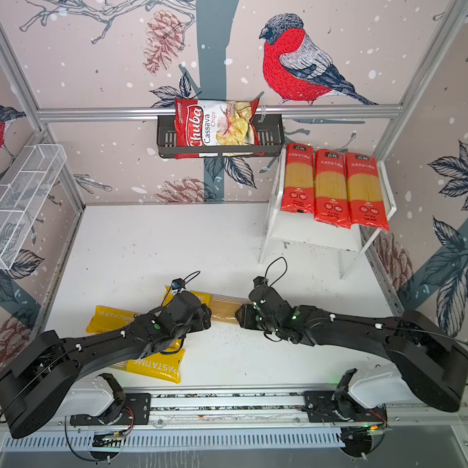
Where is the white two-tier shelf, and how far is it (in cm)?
(351, 242), 90.1 cm
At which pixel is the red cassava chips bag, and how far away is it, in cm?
(197, 122), 88.5 cm
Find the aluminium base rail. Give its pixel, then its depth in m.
(250, 409), 0.756 m
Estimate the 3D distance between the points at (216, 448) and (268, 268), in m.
0.459
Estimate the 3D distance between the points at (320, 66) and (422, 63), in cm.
28.6
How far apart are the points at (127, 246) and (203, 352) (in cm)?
49.0
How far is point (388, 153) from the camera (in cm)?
104.5
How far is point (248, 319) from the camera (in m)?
0.779
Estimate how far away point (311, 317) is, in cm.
62.0
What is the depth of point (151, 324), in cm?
63.3
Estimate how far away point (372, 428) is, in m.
0.707
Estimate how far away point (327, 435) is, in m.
0.713
